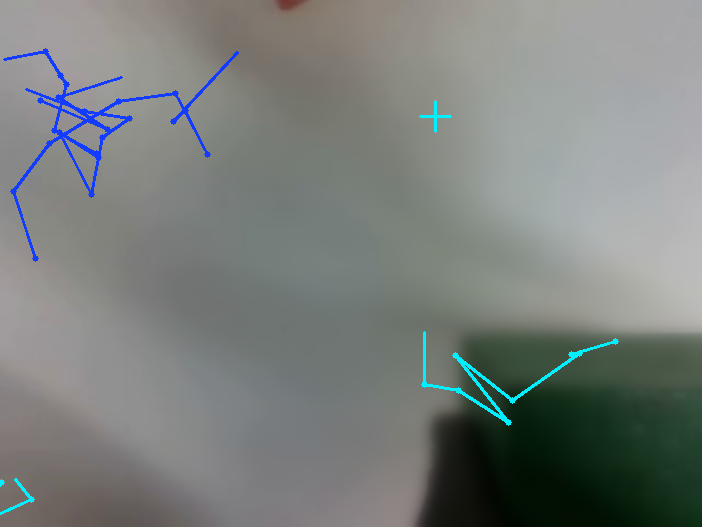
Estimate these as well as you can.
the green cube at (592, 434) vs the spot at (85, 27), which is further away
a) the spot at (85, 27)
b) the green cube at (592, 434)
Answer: a
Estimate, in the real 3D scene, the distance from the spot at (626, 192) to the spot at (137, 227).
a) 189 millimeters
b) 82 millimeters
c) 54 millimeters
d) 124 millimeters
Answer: d
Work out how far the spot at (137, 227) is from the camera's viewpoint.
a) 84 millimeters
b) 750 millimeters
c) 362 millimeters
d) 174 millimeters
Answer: d
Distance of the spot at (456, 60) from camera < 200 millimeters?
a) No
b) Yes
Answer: b
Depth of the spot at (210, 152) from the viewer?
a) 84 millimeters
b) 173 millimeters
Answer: b
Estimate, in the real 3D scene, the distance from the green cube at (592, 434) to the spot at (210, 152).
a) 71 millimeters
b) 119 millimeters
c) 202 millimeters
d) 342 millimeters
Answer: b
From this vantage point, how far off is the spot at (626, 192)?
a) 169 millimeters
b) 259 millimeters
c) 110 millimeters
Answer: a
